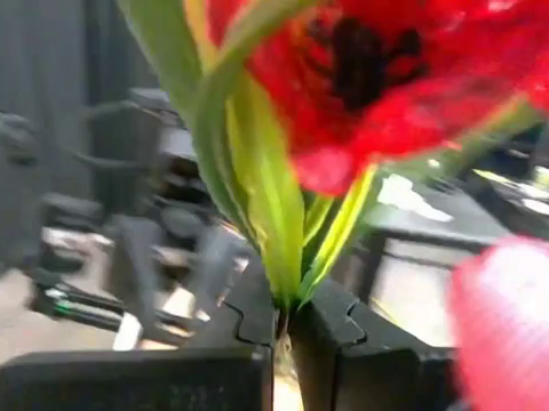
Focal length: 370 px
Q: From where the camera stands, is the surface at <209, 81> or the surface at <399, 272> closer? Format: JSON
A: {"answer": "surface at <209, 81>"}
Q: Need depth of the surface at <56, 38> from the camera. (Unit: centimeters) Format: JSON
A: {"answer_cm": 211.1}
Q: Tell me the distance between the camera and the surface at <287, 230>. (Unit: centimeters) Format: JSON
A: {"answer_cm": 7.7}
Q: What distance separates the surface at <159, 48> from the camera? (Unit: centimeters) Format: JSON
A: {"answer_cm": 6.6}
Q: In terms of distance from the camera, does the surface at <252, 383> exceed the surface at <316, 37>? Format: JSON
A: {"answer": false}
Q: Now find how far the surface at <252, 383> is from the surface at <287, 230>. (Unit: centimeters) Format: JSON
A: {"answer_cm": 4.4}
Q: Distance between the surface at <56, 38> and the surface at <316, 37> please
(Unit: centimeters) Format: JSON
A: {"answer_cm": 262.1}
Q: What's the as-the-crow-flies distance from the surface at <159, 48> to the surface at <399, 272>? (Unit: centimeters) Format: JSON
A: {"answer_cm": 292.9}
